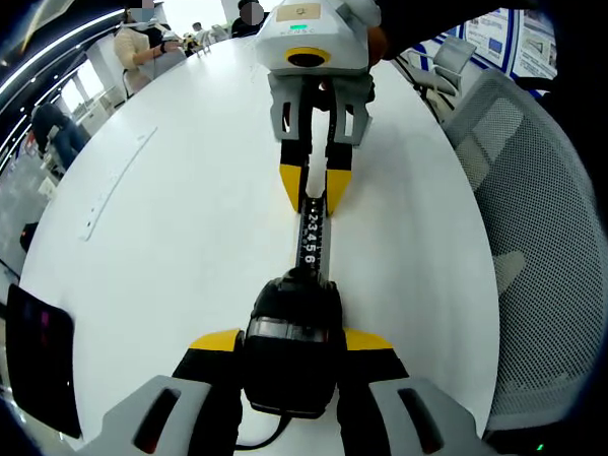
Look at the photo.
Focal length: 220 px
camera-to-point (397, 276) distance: 6.8 in
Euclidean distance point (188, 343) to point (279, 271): 4.3 in
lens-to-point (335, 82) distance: 5.8 in
